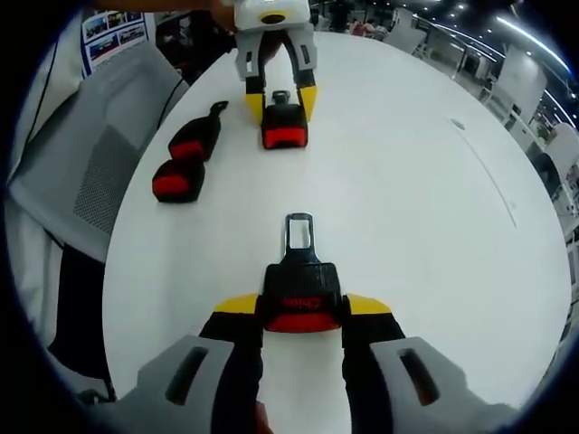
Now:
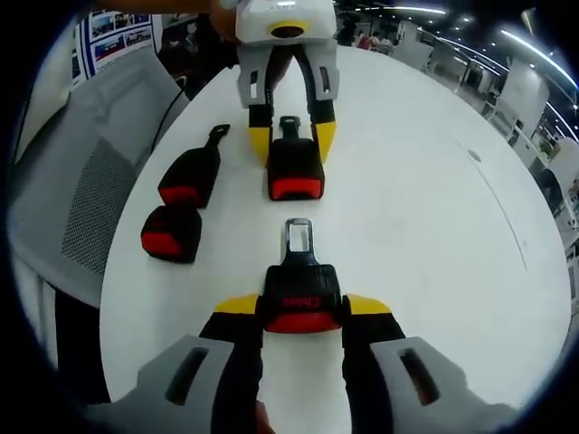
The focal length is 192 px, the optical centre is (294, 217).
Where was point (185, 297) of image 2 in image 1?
[187, 230]
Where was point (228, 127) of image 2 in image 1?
[227, 102]
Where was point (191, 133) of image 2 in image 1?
[194, 109]
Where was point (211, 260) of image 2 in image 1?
[212, 198]
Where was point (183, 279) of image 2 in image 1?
[187, 216]
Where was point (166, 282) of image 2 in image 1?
[171, 221]
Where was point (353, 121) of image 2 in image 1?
[339, 93]
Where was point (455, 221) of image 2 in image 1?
[436, 174]
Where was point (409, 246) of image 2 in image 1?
[387, 187]
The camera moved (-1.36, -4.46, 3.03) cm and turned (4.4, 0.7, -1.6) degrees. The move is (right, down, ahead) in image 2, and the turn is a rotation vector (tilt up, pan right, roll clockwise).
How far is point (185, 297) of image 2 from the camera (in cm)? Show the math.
Same point in image 1: (187, 230)
Lens distortion: too large to triangulate
Estimated depth ≈ 13.1 cm
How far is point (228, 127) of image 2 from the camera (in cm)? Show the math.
Same point in image 1: (227, 102)
Lens distortion: too large to triangulate
Estimated depth ≈ 25.7 cm
